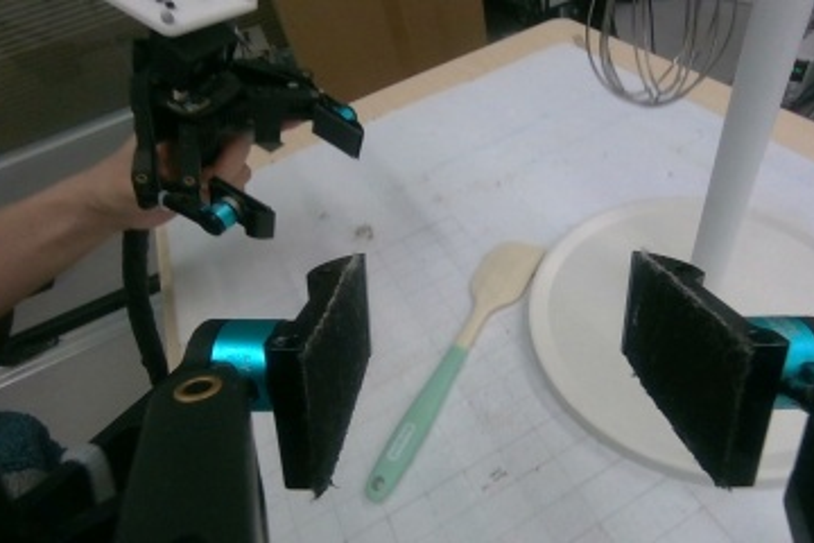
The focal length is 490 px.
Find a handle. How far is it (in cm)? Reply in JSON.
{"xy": [405, 440], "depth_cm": 28.4}
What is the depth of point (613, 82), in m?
0.520
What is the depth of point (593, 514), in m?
0.247
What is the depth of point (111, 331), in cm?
134.2
